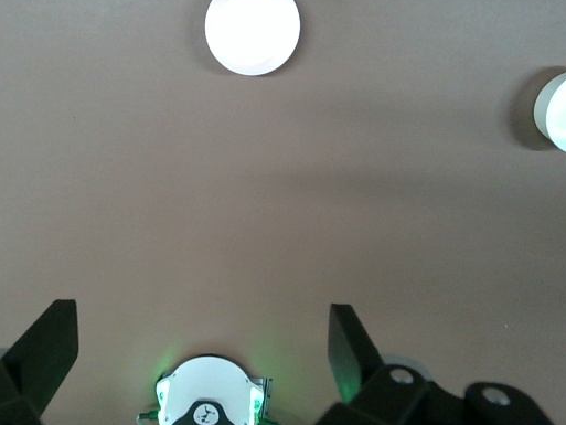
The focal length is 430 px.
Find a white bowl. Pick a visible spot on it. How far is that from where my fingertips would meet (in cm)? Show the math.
Where the fingertips would meet: pixel (203, 328), depth ≈ 16.4 cm
White bowl: pixel (561, 113), depth ≈ 56.2 cm
Forward = object depth − fingertip depth = 56.2 − 16.4 = 39.8 cm
Right of the fingertips ≈ 44.9 cm
Down from the fingertips ≈ -13.4 cm
Distance = √(forward² + right² + down²) = √(39.8² + 44.9² + (-13.4)²) = 61.5 cm
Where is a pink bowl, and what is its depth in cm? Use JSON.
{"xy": [252, 25], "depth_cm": 57.4}
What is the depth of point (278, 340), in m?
0.712
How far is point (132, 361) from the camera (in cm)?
73.7
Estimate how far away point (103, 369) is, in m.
0.744
